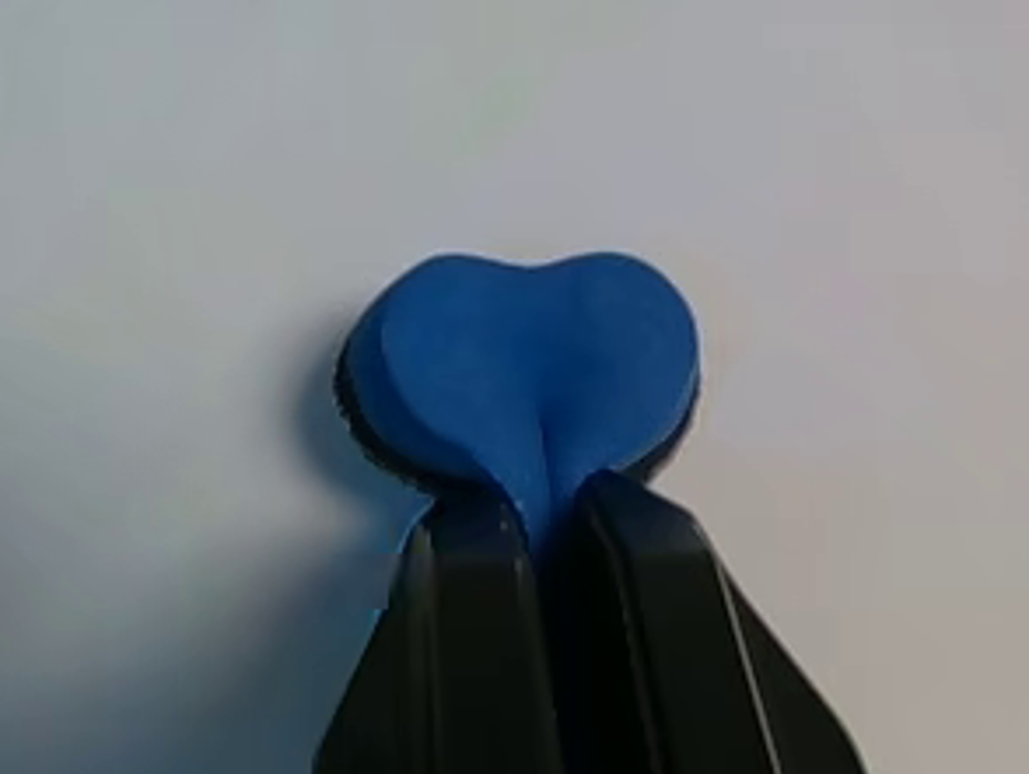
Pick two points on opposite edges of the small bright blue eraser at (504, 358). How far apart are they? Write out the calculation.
True size ≈ 3.2 cm
Opposite edges: (388, 288), (664, 454)
Size in the image = √((664 − 388)² + (454 − 288)²) = 322 px
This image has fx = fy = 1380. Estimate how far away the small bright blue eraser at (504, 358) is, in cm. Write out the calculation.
Distance from the camera = focal length × true size / size in the image = 1380 × 3.2 / 322 = 13.7 cm
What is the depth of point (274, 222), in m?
0.185
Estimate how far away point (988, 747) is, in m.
0.173
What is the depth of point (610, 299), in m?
0.141
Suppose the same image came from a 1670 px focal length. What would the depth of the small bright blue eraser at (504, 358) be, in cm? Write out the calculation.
Distance from the camera = focal length × true size / size in the image = 1670 × 3.2 / 322 = 16.6 cm
